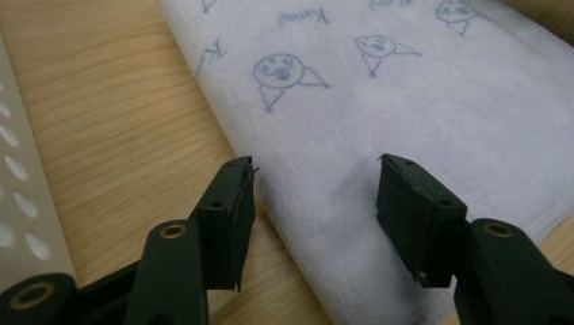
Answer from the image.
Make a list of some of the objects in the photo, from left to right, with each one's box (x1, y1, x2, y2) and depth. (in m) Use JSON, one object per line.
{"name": "white plastic basket", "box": [0, 35, 74, 292], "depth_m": 0.086}
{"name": "white towel", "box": [160, 0, 574, 324], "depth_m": 0.127}

